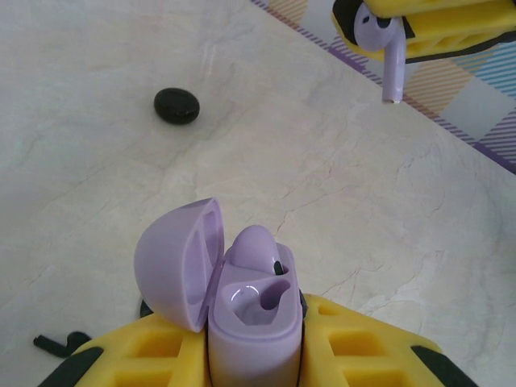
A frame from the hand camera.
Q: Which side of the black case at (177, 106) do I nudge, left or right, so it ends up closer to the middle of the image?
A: left
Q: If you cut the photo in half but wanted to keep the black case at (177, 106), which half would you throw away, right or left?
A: right
